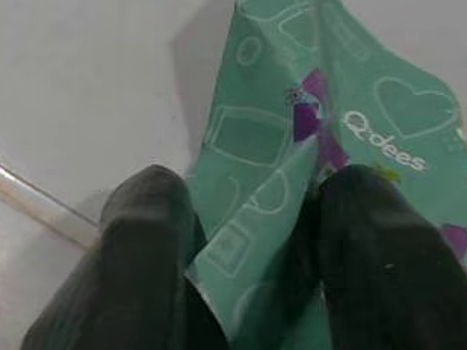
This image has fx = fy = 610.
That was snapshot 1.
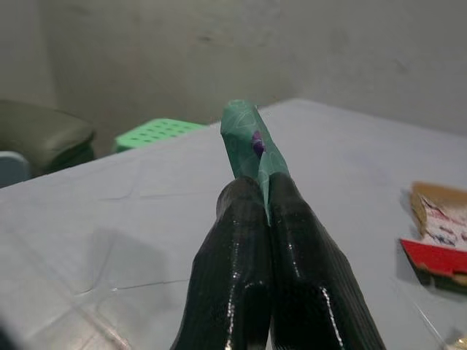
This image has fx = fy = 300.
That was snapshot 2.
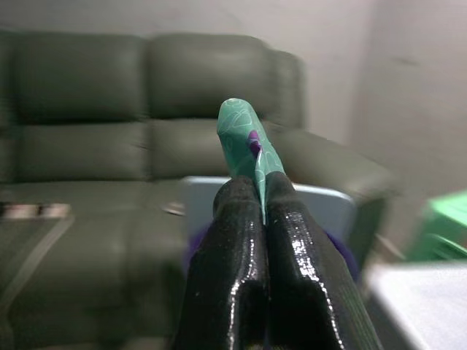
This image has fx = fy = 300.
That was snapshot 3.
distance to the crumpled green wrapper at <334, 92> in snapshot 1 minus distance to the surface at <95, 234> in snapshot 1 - 2 cm.
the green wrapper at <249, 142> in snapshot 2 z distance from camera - 12 cm.
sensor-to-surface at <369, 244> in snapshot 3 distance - 90 cm.
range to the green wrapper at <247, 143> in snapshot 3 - 12 cm.
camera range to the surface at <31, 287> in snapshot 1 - 10 cm.
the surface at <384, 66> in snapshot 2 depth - 82 cm.
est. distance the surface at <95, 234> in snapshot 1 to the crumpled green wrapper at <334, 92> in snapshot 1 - 6 cm.
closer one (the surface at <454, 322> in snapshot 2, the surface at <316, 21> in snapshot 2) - The surface at <454, 322> in snapshot 2.
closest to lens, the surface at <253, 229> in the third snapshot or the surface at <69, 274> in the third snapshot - The surface at <253, 229> in the third snapshot.
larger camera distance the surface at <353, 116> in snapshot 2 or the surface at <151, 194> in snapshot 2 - The surface at <353, 116> in snapshot 2.
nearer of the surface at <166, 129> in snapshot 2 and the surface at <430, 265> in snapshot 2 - The surface at <430, 265> in snapshot 2.
